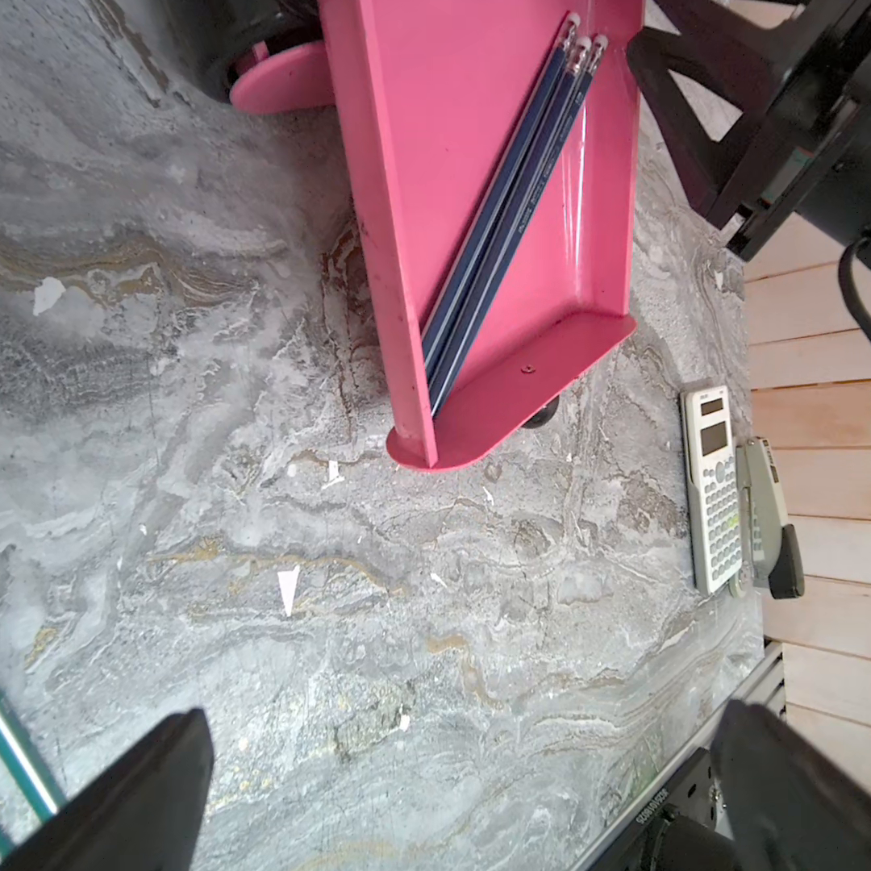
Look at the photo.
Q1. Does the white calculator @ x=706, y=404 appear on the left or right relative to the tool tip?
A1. right

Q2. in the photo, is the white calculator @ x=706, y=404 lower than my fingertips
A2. no

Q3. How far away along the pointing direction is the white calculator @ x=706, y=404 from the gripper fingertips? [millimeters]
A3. about 375 millimeters

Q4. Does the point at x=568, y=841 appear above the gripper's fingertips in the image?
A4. no

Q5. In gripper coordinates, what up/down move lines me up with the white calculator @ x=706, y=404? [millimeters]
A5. down: 119 millimeters

